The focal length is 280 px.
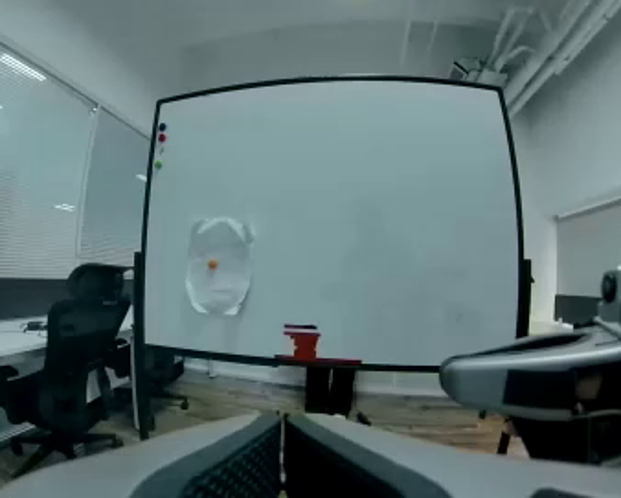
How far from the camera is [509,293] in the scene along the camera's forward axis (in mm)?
733

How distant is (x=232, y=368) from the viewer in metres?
2.70

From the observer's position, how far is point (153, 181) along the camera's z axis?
855 mm

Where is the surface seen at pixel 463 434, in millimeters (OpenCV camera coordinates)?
(1170, 1330, 1673)

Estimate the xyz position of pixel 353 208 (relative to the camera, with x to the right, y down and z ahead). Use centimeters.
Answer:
(12.3, -11.6, 79.2)

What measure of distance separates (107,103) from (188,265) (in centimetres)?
208.6

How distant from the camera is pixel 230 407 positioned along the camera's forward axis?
200.2 centimetres

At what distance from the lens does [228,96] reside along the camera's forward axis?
866 millimetres

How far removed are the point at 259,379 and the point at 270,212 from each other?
2394 mm

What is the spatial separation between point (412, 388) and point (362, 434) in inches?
111.20

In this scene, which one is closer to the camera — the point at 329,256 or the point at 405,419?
the point at 329,256

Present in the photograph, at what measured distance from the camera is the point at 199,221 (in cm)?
82.4

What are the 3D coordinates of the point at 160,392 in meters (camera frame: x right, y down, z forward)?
(-1.165, 1.120, 1.807)

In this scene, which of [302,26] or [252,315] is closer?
[252,315]

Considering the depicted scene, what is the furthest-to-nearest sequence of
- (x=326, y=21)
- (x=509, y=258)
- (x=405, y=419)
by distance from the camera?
(x=326, y=21)
(x=405, y=419)
(x=509, y=258)

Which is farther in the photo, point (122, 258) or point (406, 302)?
point (122, 258)

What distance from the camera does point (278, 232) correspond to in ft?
2.63

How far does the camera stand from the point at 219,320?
0.79 m

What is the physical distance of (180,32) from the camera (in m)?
2.50

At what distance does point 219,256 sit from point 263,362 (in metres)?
0.35

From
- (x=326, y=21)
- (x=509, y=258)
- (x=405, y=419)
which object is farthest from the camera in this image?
(x=326, y=21)

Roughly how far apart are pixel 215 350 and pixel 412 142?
2.836ft

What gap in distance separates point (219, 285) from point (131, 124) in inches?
89.61
